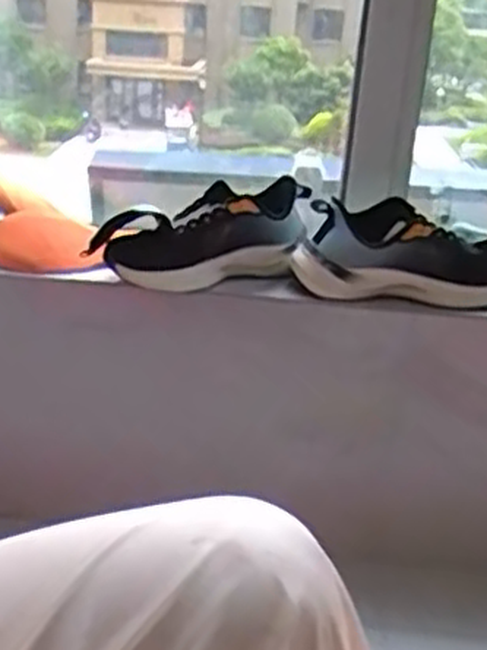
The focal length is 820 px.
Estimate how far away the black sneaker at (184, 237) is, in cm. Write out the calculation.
Opposite edges: (85, 253), (299, 213)
Actual span parallel to the image plane ≈ 26.5 cm
Apparent span = sqrt((299 - 85)^2 + (253 - 213)^2) = 218 px
Depth = focal length * actual span / apparent span = 820 * 26.5 / 218 = 99.7 cm
